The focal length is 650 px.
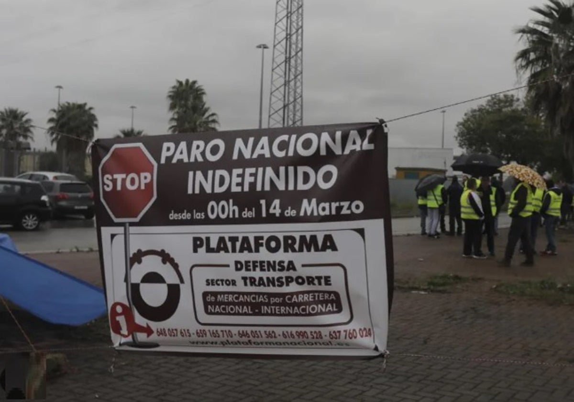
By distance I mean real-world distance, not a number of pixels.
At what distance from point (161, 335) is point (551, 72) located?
1996cm

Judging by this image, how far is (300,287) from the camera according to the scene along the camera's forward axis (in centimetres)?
365

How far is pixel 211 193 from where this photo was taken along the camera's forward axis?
149 inches

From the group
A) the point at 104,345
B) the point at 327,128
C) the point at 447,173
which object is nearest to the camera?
the point at 327,128

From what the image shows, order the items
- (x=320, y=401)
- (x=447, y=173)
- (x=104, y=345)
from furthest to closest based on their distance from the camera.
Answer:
(x=447, y=173), (x=104, y=345), (x=320, y=401)

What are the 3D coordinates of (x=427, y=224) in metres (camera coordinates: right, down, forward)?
(4.09, 0.68, 18.83)

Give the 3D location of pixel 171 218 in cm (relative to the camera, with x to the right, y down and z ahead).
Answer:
(-69, 10, 387)

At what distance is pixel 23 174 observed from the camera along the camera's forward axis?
27.2 m

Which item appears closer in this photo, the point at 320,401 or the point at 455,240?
the point at 320,401

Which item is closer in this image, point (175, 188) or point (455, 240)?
point (175, 188)

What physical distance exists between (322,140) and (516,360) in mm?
3223

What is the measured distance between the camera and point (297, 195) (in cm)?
362

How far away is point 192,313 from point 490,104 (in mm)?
50122

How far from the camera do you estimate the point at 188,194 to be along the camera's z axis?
12.6 ft

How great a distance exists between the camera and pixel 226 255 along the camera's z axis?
3773 millimetres

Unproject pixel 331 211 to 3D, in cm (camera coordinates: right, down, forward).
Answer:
(24, 6, 355)

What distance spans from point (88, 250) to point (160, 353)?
33.3ft

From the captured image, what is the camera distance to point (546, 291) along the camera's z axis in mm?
8859

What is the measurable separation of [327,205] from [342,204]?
9cm

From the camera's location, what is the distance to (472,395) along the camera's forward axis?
4.69 m

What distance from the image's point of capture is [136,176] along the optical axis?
395 centimetres

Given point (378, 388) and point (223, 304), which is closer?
point (223, 304)

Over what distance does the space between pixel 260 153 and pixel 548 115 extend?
823 inches
